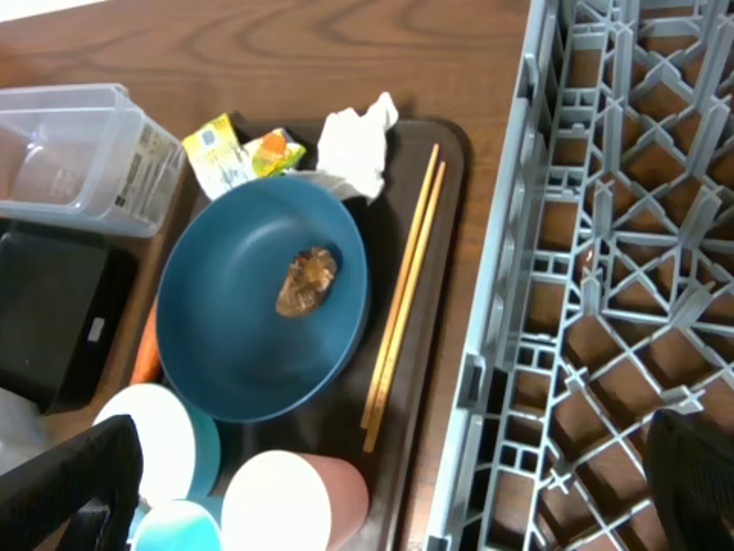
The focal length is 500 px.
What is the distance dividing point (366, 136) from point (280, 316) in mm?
172

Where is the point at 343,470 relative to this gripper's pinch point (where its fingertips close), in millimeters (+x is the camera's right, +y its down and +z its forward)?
(-21, 101, 250)

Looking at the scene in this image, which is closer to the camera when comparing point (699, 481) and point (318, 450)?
point (699, 481)

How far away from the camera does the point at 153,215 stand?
0.521m

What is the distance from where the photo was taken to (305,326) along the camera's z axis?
42.5 centimetres

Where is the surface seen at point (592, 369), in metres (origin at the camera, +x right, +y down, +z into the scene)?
(0.152, 0.063, 0.325)

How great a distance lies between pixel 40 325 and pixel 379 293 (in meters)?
0.410

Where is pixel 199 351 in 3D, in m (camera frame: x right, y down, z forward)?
(-0.146, 0.066, 0.444)

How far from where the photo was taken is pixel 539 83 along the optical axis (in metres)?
0.321

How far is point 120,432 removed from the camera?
3.80 inches

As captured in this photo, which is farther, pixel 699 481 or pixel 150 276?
pixel 150 276

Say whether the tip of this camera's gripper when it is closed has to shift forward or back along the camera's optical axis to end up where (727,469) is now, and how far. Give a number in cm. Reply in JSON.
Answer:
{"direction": "back", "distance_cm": 3.5}

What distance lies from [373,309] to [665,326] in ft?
0.689

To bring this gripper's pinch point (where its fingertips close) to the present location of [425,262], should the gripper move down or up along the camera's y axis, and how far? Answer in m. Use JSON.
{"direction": "up", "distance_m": 0.045}

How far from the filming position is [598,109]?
0.361 metres

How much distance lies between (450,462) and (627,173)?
24.2 cm

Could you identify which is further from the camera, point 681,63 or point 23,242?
point 23,242

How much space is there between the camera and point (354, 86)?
48.5 centimetres

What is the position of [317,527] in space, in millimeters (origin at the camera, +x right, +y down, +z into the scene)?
(-29, 148, 292)

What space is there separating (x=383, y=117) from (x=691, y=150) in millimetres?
232

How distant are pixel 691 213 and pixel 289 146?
1.098 ft

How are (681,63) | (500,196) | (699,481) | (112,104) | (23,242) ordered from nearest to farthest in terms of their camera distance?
(699,481) → (500,196) → (681,63) → (112,104) → (23,242)

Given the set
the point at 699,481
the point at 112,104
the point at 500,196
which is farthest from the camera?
the point at 112,104

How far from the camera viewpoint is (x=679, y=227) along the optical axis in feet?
1.055

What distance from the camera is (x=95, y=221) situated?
1.594 ft

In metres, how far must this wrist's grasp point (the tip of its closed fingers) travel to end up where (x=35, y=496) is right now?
0.057

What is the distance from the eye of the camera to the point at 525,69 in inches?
12.01
